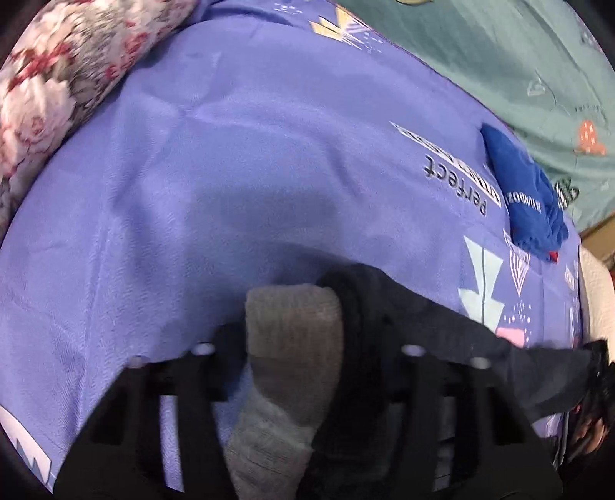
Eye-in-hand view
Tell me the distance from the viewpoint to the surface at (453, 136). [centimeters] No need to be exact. 23 centimeters
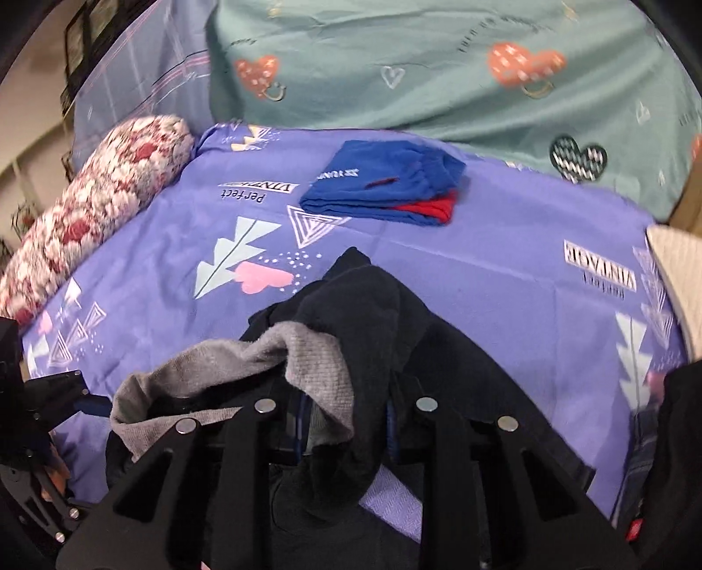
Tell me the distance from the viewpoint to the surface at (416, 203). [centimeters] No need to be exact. 34 centimeters
